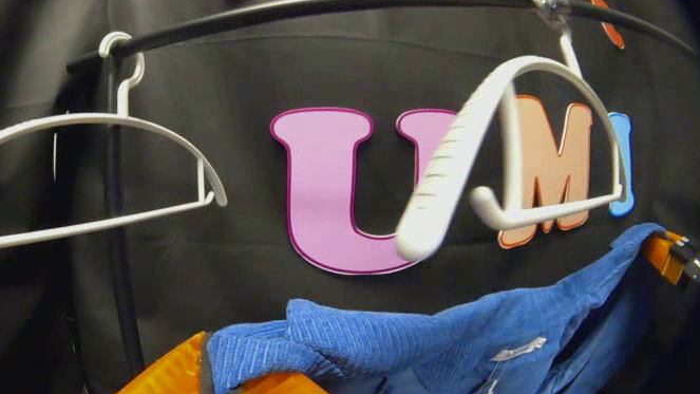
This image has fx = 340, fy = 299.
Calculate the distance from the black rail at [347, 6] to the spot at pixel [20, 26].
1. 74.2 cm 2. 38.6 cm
2
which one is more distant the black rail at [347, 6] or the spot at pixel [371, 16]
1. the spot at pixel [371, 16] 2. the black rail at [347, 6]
1
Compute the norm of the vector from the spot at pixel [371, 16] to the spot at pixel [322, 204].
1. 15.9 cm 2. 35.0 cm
2
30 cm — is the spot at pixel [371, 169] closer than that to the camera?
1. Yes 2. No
2
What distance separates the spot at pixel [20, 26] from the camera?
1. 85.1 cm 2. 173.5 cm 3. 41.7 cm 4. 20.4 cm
4
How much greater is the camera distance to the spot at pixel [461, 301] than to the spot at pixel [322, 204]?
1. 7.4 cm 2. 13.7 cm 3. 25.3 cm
1
